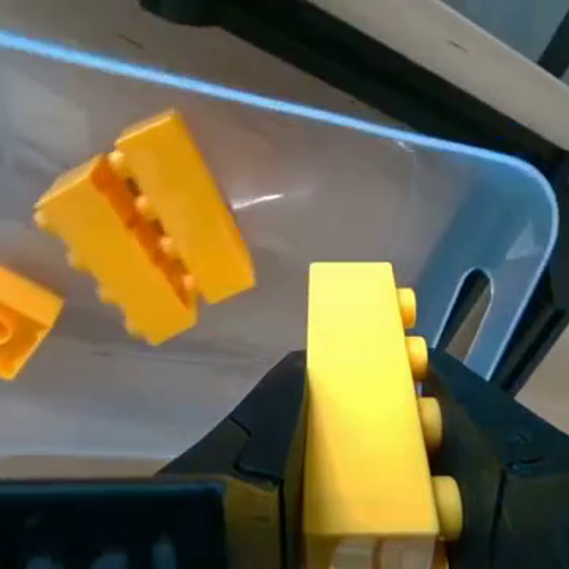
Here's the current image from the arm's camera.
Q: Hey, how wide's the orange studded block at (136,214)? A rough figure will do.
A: 5 cm.
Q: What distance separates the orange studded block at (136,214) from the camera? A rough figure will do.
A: 18 cm.
